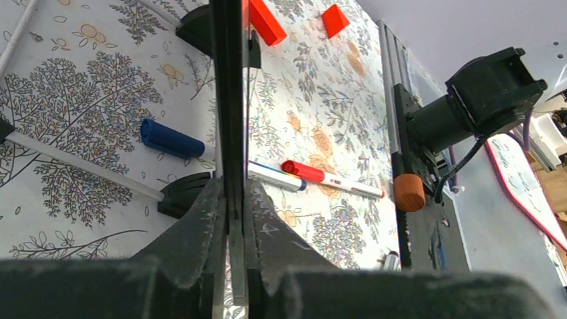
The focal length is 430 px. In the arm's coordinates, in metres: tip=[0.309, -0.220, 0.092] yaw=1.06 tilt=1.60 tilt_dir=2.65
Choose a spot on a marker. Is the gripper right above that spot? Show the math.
Marker: pixel (309, 173)
Spot straight below the gripper: (115, 270)
Gap right in the picture ~ 0.143 m
Gap up in the picture ~ 0.121 m
Picture right, in the arm's axes = (cos(yaw), sin(yaw)) = (cos(1.06), sin(1.06)) = (0.489, 0.872)
Picture up, in the arm's axes = (-sin(yaw), cos(yaw)) = (-0.872, 0.489)
Move = gap right * picture right + gap up * picture up = 0.143 * (0.489, 0.872) + 0.121 * (-0.872, 0.489) = (-0.036, 0.184) m
Target = tip + move = (0.309, -0.220) + (-0.036, 0.184) = (0.273, -0.036) m
Length of the move = sqrt((-0.036)**2 + 0.184**2) = 0.187 m
Lined up (within 0.02 m)? 0.187 >= 0.02, so no
